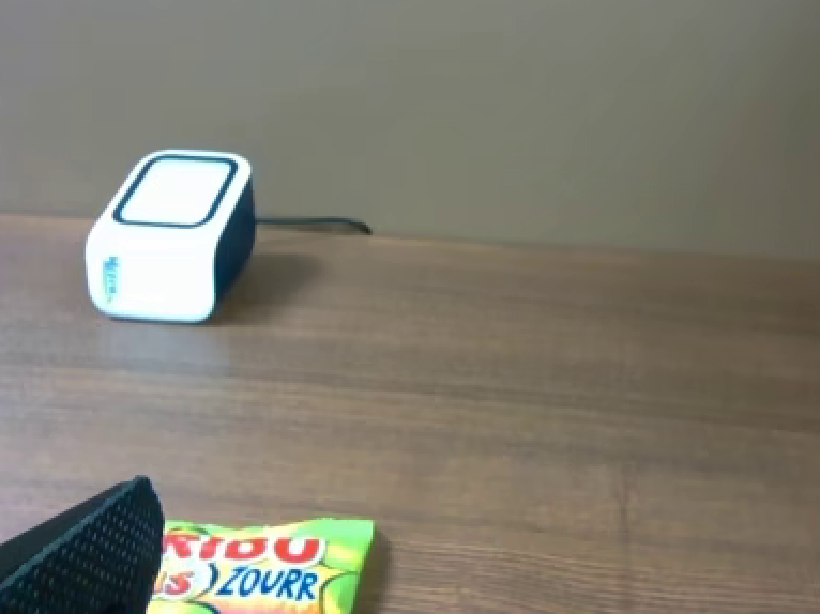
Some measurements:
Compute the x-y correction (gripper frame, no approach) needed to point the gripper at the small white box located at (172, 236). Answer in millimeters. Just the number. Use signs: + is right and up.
[-223, -106]
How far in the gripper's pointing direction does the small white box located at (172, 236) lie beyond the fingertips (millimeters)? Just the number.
362
